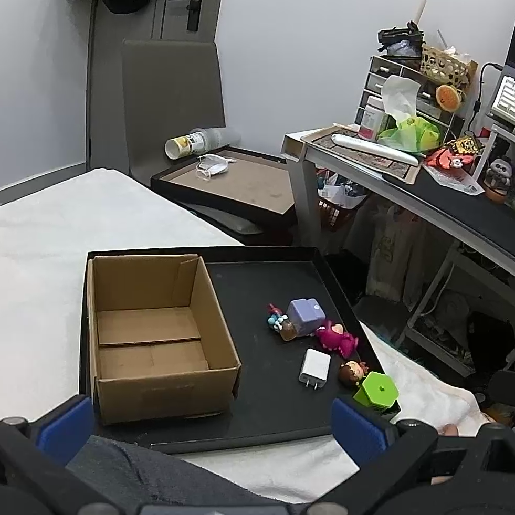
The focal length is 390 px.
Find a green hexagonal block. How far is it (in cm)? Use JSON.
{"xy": [379, 392], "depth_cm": 48.6}
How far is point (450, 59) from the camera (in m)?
0.59
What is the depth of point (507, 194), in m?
0.65
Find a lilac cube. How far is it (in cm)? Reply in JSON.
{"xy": [306, 314], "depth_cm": 58.0}
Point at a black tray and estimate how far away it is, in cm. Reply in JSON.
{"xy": [274, 407], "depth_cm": 50.7}
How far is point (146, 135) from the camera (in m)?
1.05
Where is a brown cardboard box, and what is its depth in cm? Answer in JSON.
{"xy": [163, 355], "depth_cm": 53.1}
